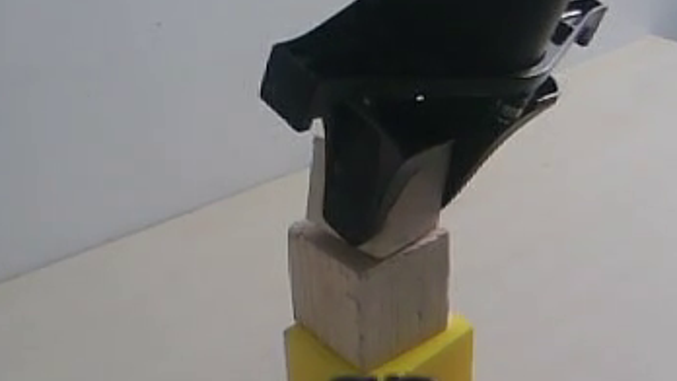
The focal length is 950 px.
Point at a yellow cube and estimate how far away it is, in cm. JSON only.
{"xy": [442, 358], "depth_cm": 40.6}
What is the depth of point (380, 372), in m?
0.392
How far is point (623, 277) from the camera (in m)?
0.698
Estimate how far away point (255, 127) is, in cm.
82.0
